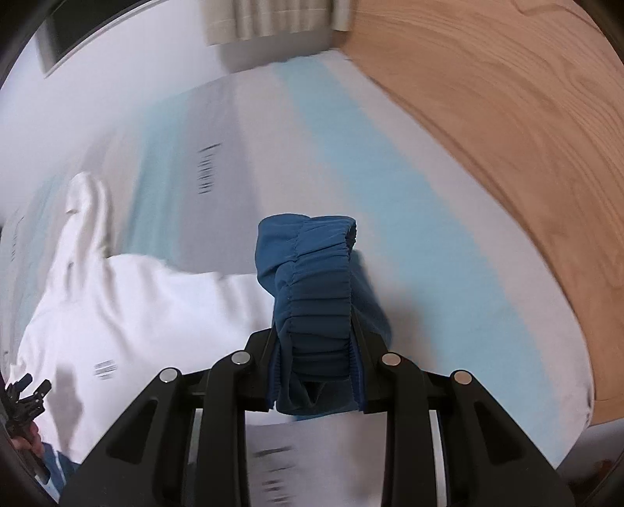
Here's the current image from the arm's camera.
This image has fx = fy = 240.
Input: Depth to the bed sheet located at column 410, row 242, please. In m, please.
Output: Approximately 0.346 metres.
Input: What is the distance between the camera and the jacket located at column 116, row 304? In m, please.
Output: Approximately 0.277 metres.
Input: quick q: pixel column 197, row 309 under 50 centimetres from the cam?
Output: Yes
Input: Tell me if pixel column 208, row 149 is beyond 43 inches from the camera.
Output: No
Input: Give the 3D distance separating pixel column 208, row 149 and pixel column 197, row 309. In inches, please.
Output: I get 15.0 inches.
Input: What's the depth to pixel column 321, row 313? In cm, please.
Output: 9.8 centimetres or so.
